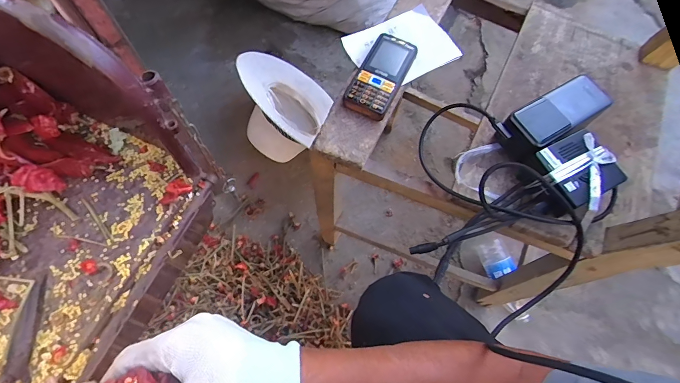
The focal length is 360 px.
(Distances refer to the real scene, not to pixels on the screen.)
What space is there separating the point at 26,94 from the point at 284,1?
75.0 centimetres

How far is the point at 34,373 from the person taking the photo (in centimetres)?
37.2

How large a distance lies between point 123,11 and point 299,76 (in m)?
0.630

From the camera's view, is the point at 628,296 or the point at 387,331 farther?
the point at 628,296

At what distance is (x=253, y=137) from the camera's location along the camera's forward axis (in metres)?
0.829

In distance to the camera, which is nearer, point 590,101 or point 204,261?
point 590,101

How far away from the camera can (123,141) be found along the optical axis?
0.479 m

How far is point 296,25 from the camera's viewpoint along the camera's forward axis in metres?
1.084

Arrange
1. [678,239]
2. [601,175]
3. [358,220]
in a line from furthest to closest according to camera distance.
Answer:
[358,220] → [601,175] → [678,239]

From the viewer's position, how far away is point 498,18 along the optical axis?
21.32 inches

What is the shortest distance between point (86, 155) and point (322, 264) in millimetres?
498

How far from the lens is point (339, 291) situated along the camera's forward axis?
0.785 m

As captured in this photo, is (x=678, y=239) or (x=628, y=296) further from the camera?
(x=628, y=296)

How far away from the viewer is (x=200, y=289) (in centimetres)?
70.4

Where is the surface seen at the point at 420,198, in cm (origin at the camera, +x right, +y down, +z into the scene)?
(10.1, 0.9, 45.7)

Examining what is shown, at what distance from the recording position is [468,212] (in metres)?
0.437

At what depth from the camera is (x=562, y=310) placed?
0.780 metres

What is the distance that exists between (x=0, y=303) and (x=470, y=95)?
997 mm

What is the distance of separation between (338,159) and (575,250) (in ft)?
0.953

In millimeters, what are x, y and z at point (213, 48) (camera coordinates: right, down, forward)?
(-366, -411, 1045)

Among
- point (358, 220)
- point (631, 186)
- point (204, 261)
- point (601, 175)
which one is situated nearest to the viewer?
point (601, 175)

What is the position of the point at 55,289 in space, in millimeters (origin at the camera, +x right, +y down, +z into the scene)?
(-320, 110, 408)

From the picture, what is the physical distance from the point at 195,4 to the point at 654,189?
1.346 meters
